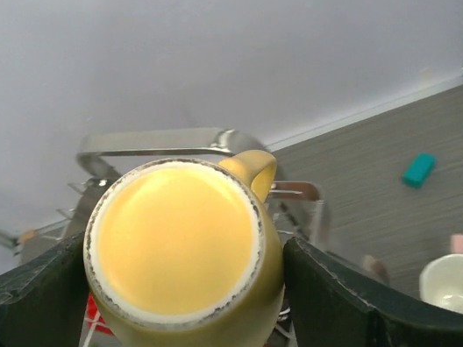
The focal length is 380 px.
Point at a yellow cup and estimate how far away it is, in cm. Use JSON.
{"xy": [183, 262], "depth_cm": 11.5}
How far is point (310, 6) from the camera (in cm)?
55.9
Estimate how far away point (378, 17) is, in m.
0.578
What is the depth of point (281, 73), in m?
0.653
